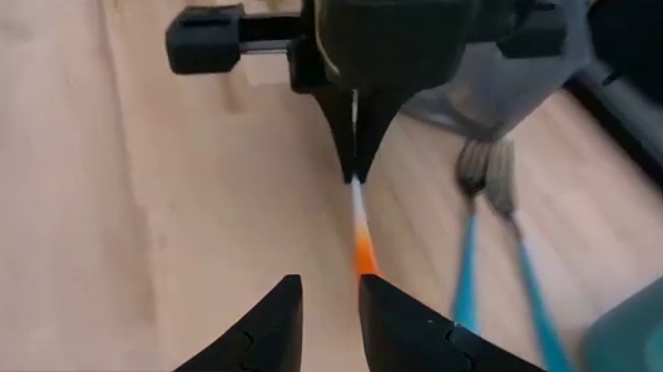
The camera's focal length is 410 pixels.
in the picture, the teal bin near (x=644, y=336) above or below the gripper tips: below
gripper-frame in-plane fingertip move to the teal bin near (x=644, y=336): right 15cm, down 6cm
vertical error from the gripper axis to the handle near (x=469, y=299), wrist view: down 7cm
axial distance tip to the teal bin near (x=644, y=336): 6cm
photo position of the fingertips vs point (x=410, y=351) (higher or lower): higher
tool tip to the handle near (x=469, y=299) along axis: 11cm
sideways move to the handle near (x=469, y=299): right 9cm
